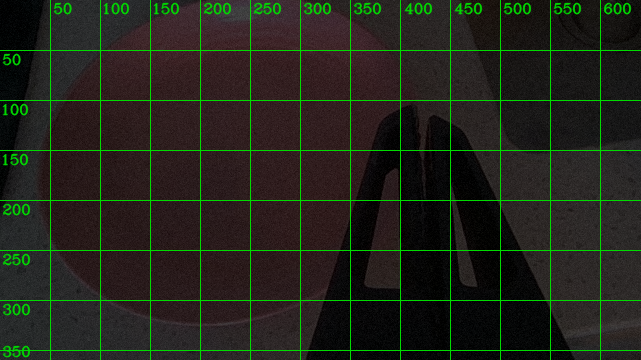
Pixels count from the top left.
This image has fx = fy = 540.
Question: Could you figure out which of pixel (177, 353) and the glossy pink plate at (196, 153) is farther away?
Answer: I think the glossy pink plate at (196, 153).

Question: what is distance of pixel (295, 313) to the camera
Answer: That's 0.274 m.

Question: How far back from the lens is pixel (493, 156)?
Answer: About 0.302 m.

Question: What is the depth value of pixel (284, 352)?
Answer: It's roughly 0.265 m from the lens.

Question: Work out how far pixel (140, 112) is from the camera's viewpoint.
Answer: I'd estimate 0.329 m.

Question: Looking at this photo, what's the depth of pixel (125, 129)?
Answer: About 0.323 m from the camera.

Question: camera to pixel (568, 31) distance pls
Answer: Around 0.621 m.

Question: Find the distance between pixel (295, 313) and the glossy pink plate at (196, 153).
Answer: They're about 0.109 m apart.

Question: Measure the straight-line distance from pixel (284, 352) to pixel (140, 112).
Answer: My estimate is 0.166 m.

